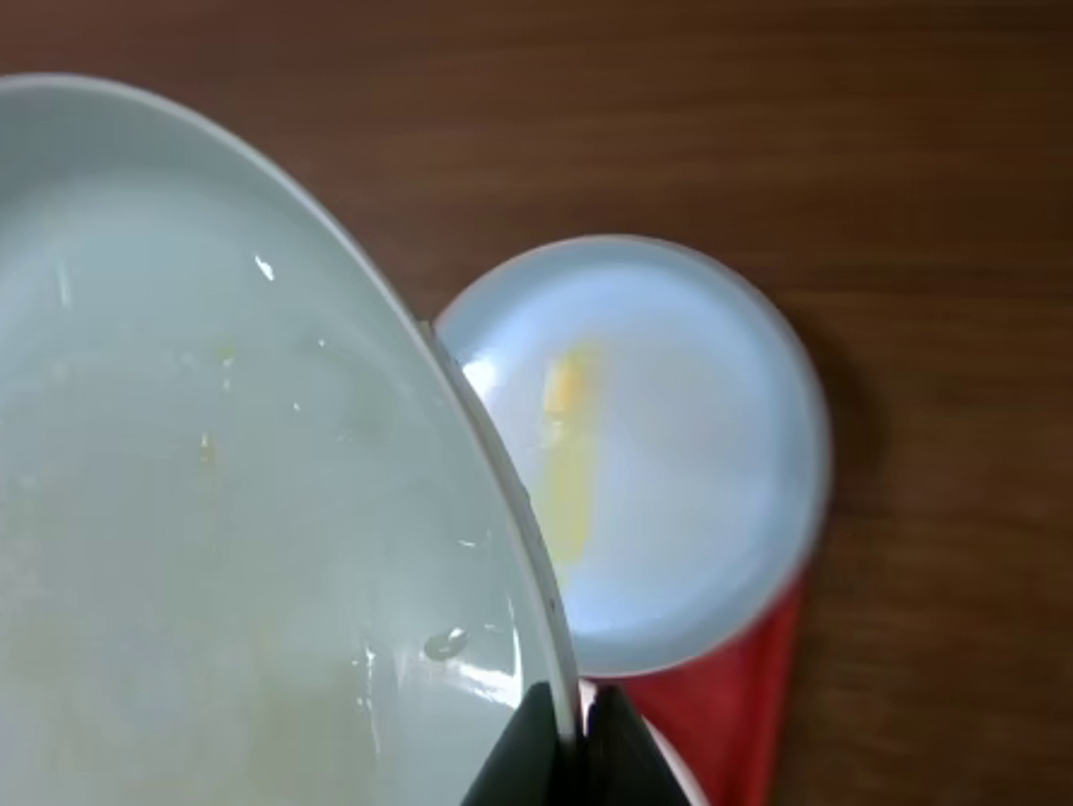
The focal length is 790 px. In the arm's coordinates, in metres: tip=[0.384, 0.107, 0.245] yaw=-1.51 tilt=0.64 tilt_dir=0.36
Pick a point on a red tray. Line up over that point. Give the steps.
Red tray: pixel (714, 701)
Spot straight below the gripper: (703, 615)
Error right in the image: about 0.004 m
Error up in the image: about -0.035 m
Image right, in the arm's axes = (cos(yaw), sin(yaw)) = (cos(-1.51), sin(-1.51)) = (0.061, -0.998)
Image up, in the arm's axes = (-sin(yaw), cos(yaw)) = (0.998, 0.061)
Move = error right * image right + error up * image up = 0.004 * (0.061, -0.998) + (-0.035) * (0.998, 0.061) = (-0.035, -0.006) m
Target = tip + move = (0.384, 0.107) + (-0.035, -0.006) = (0.349, 0.101) m
Length of the move = sqrt((-0.035)^2 + (-0.006)^2) = 0.036 m
Already lined up (within 0.02 m)? 0.036 >= 0.02, so no
